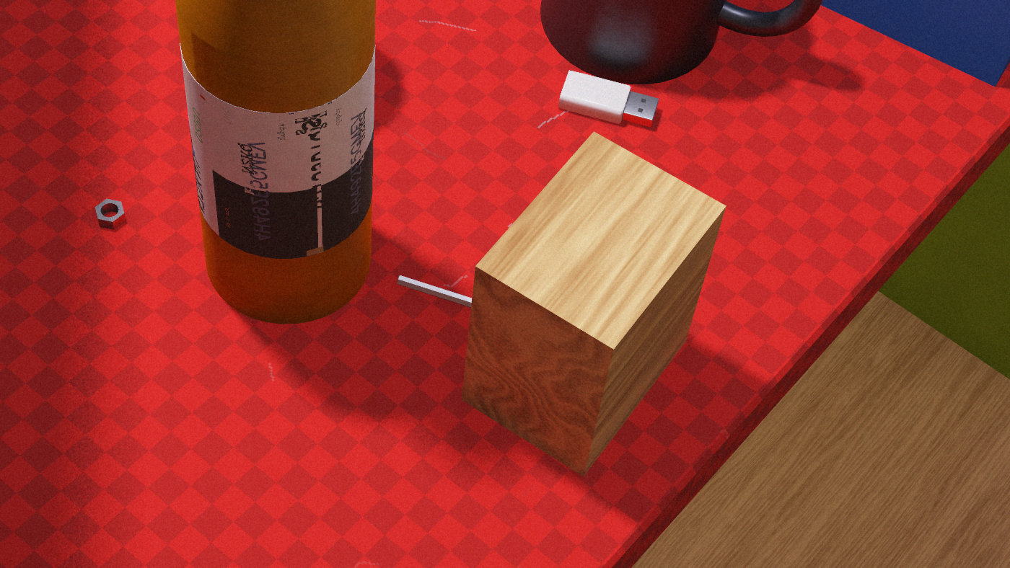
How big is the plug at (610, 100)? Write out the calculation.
Real size ≈ 3.8 cm
Endpoints: (562, 88), (655, 113)
Size in the image = √((655 − 562)² + (113 − 88)²) = 96 px
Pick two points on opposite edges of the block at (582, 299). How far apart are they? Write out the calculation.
Real size ≈ 10.4 cm
Endpoints: (503, 425), (664, 171)
Size in the image = √((664 − 503)² + (425 − 171)²) = 301 px
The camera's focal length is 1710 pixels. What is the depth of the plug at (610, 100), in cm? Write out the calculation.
Depth = focal length × real size ÷ size in the image = 1710 × 3.8 ÷ 96 = 67.7 cm
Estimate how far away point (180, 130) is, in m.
0.65
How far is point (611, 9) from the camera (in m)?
0.65
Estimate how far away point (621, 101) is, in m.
0.67
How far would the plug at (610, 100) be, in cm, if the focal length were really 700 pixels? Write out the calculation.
Depth = focal length × real size ÷ size in the image = 700 × 3.8 ÷ 96 = 27.7 cm
